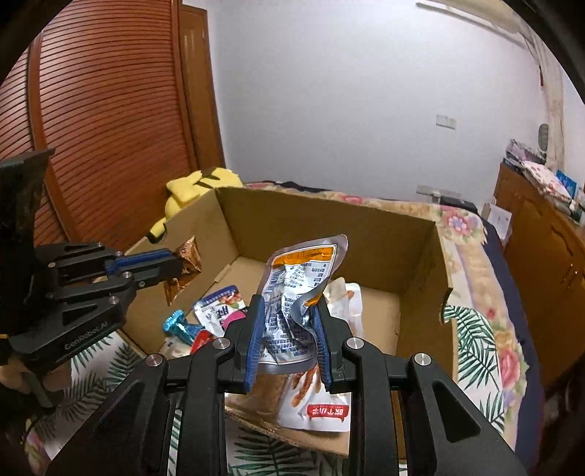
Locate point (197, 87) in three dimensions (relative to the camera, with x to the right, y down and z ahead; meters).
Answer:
(-0.731, -1.276, 1.426)

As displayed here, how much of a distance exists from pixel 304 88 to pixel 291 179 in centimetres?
84.0

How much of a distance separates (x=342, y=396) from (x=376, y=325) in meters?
0.111

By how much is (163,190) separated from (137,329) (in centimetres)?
83.4

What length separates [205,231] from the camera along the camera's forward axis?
1.005ft

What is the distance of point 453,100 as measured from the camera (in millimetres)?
1069

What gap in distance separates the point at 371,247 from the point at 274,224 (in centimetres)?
13.4

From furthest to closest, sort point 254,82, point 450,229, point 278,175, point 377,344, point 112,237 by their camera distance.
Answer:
1. point 278,175
2. point 254,82
3. point 450,229
4. point 112,237
5. point 377,344

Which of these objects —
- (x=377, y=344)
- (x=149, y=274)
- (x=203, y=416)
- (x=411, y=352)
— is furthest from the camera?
(x=377, y=344)

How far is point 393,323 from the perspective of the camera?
24.8cm

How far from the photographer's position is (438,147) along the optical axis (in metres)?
1.346

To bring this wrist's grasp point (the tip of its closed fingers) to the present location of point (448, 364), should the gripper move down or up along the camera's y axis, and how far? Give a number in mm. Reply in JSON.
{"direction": "down", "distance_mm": 38}

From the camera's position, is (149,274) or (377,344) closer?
(149,274)

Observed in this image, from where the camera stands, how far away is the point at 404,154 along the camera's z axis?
4.928ft

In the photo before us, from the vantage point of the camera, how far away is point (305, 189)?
1.216m

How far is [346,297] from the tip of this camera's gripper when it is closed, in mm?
137

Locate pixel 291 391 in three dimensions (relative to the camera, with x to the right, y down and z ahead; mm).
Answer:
(5, 145, 185)

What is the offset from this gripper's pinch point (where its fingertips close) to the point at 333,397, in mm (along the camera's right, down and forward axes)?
(42, 103, 35)

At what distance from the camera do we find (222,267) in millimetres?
343

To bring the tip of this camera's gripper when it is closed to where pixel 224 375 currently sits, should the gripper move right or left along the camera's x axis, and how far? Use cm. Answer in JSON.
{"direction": "left", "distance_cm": 2.2}

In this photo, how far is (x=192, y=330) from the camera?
0.803ft

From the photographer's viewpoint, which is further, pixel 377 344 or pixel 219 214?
pixel 219 214

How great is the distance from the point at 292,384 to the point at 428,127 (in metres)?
1.838

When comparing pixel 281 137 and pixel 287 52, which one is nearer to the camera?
pixel 287 52

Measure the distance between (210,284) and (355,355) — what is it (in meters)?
0.286

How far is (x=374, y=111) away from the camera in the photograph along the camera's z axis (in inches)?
54.84

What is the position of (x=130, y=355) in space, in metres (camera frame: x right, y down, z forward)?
(-0.209, 0.151, 0.220)
